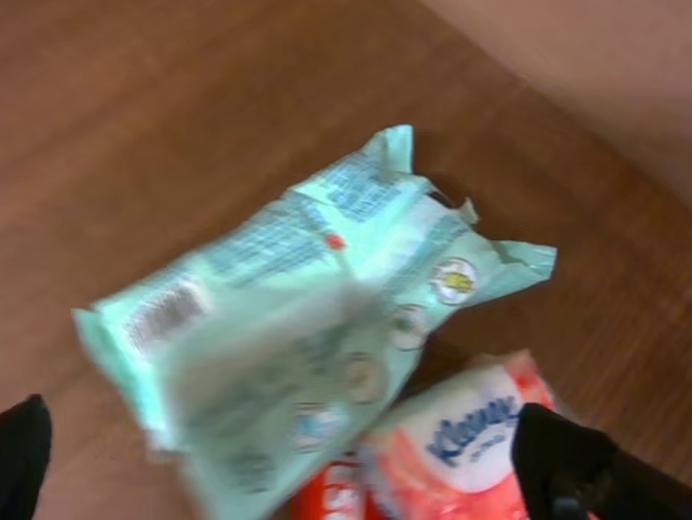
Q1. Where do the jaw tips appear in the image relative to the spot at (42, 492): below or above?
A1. above

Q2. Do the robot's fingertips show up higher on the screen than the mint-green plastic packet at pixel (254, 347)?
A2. no

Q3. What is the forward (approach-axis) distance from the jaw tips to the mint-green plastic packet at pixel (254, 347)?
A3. roughly 47 mm

